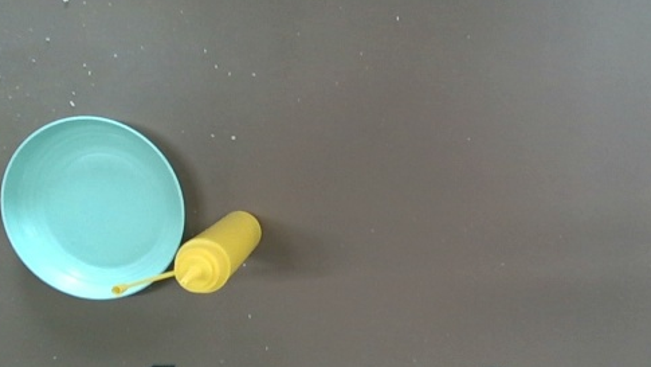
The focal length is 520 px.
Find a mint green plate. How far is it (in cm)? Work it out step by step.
Position in the image: (93, 203)
Endpoints: (14, 246), (168, 163)
Span in pixels = sqrt((168 - 14)^2 + (246 - 163)^2) = 175 px
Actual span: about 19.4 cm
Distance = focal length * actual span / span in pixels = 520 * 19.4 / 175 = 57.6 cm
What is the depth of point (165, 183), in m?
0.560
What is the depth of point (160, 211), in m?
0.569
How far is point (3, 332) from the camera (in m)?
0.600
